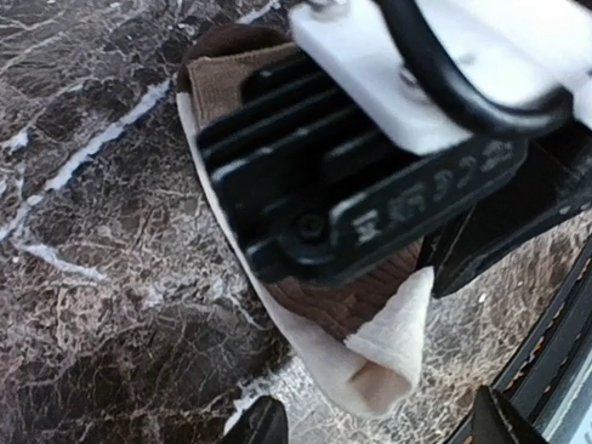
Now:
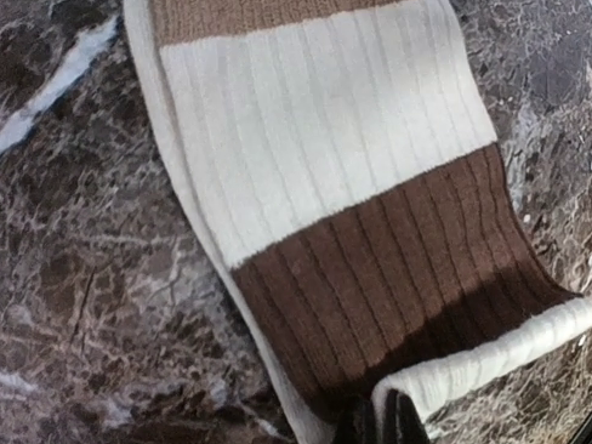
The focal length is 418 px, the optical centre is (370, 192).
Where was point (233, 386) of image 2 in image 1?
[226, 283]
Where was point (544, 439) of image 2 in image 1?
[462, 376]
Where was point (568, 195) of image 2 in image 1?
hidden
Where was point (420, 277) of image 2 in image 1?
hidden
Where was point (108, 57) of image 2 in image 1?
[165, 100]
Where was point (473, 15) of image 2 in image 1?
hidden
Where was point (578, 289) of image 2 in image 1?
hidden
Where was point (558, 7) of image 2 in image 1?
hidden
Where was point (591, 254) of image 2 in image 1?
hidden
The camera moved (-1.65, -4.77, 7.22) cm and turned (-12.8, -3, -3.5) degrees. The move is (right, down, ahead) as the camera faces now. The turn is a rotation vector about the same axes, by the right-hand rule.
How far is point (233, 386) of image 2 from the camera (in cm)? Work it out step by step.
In image 1: (226, 283)
Lens distortion: too large to triangulate
Depth by eye ≈ 8.6 cm
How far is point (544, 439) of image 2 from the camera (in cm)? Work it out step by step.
In image 1: (462, 376)
Lens distortion: too large to triangulate
Depth by eye ≈ 13.7 cm
